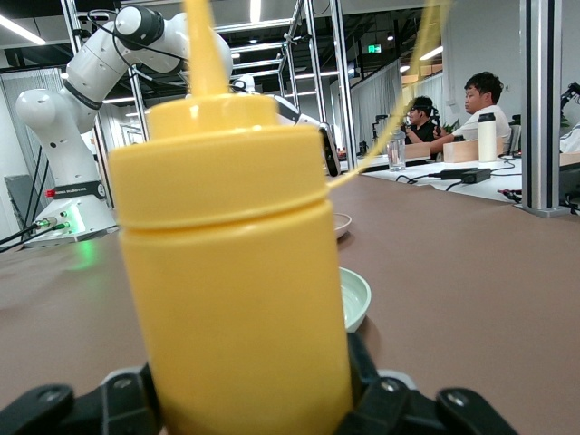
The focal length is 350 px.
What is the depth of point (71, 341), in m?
0.355
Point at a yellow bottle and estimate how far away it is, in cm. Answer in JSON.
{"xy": [228, 244], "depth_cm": 8.2}
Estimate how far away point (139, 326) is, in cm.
36.9
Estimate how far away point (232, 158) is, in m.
0.080
